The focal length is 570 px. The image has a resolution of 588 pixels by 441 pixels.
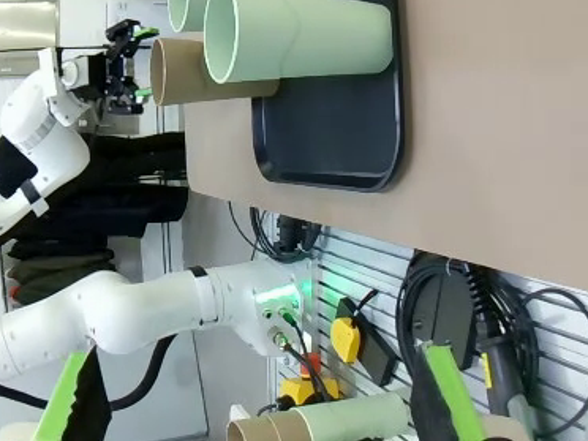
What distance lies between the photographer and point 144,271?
4221 millimetres

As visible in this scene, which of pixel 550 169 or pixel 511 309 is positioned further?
pixel 511 309

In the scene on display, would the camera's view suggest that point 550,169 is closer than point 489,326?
Yes

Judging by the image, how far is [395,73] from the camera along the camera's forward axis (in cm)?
49.2

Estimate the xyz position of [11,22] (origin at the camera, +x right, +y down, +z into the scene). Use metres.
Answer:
(-1.992, -1.407, 3.554)

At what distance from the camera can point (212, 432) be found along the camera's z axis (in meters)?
4.45

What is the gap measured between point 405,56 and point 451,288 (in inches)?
11.73

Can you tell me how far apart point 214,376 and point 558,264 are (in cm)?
409.4

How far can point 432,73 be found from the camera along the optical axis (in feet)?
1.52

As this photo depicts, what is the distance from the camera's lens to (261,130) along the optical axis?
787 mm

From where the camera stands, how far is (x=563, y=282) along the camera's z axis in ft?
1.18

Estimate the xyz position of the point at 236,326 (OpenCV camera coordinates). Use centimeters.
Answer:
(-10.3, 19.3, 102.3)

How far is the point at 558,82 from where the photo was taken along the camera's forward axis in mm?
344

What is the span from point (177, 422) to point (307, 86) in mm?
4528

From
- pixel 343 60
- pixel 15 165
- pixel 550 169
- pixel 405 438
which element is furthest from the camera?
pixel 15 165

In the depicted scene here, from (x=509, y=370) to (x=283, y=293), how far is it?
1.701ft

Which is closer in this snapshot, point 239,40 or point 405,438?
point 239,40

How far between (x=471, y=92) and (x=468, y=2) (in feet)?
0.23

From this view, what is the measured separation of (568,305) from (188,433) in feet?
15.40

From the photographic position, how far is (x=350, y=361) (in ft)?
2.80

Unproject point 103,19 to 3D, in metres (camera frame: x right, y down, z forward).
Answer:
(-1.383, -1.475, 3.858)

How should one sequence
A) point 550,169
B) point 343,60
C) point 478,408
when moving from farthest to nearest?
point 478,408 > point 343,60 > point 550,169

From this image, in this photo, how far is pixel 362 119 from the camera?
22.11 inches
